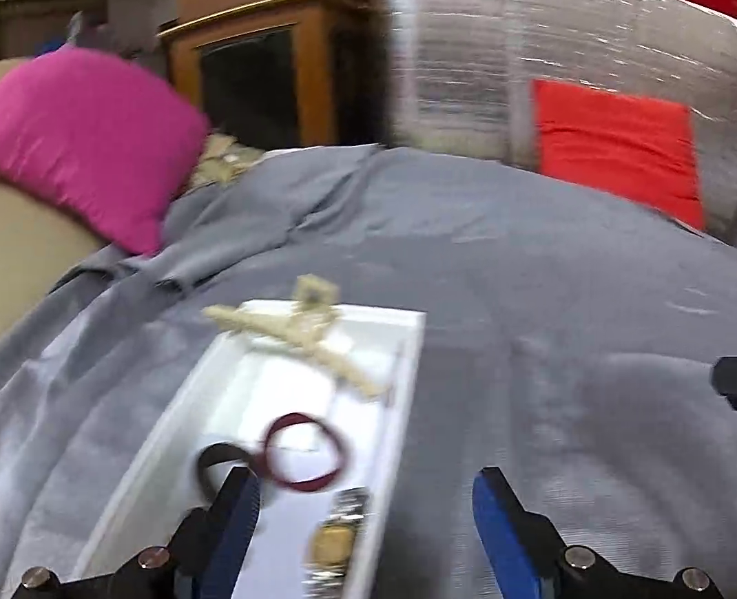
Looking through the camera, the point at column 34, row 421 is about 27 cm away.
The point at column 233, row 494 appears at a camera distance of 9 cm.
The point at column 105, row 315 is at a depth of 39 cm.
The distance between the lens and the point at column 123, row 314 is 41 cm.
Judging by eye, the point at column 637, row 173 is 74 cm from the camera.
